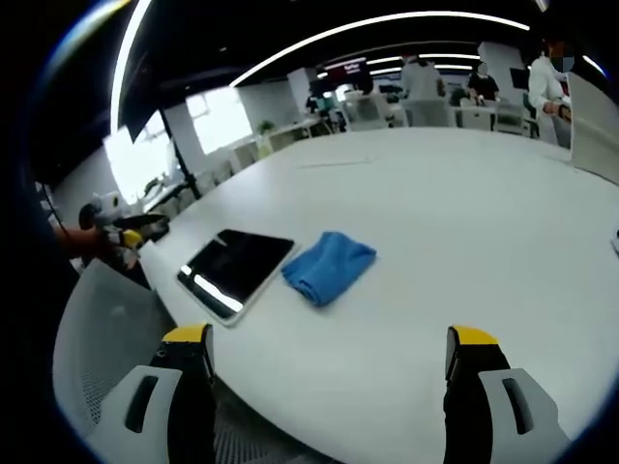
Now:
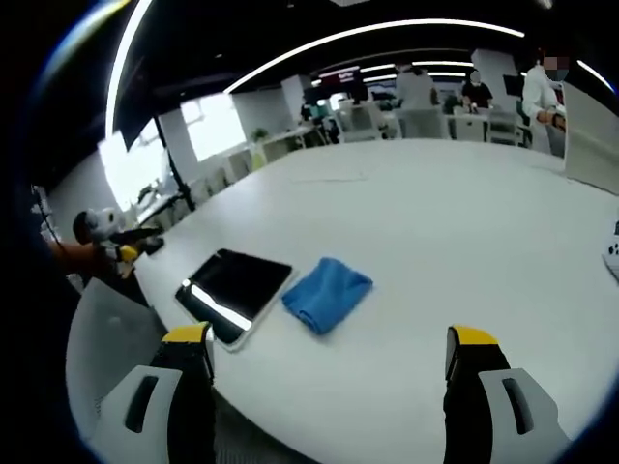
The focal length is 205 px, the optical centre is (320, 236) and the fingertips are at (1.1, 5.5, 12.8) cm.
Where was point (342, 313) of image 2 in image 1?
[345, 284]
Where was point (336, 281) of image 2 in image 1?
[338, 252]
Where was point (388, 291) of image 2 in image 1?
[391, 264]
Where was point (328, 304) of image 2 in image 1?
[329, 273]
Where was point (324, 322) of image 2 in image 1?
[325, 293]
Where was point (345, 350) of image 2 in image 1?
[347, 323]
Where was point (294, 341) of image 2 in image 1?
[293, 314]
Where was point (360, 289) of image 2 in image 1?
[363, 260]
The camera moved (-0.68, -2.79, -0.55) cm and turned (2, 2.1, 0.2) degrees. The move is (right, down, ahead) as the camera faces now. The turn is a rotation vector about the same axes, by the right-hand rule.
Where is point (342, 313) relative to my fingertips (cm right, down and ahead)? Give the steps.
Same point in image 1: (345, 284)
Lens distortion: too large to triangulate
Depth by eye ≈ 21.9 cm
Right of the camera ≈ 2.5 cm
Down from the camera ≈ 8.7 cm
Offset = (right, down, depth) - fingertips = (2.5, 8.7, 21.9) - (1.1, 5.5, 12.8) = (1.4, 3.2, 9.1) cm
Would the fingertips close on that exact spot? no
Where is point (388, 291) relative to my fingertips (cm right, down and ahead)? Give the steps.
Same point in image 1: (391, 264)
Lens distortion: too large to triangulate
Depth by eye ≈ 23.6 cm
Right of the camera ≈ 8.3 cm
Down from the camera ≈ 6.7 cm
Offset = (right, down, depth) - fingertips = (8.3, 6.7, 23.6) - (1.1, 5.5, 12.8) = (7.2, 1.2, 10.8) cm
Would the fingertips close on that exact spot? no
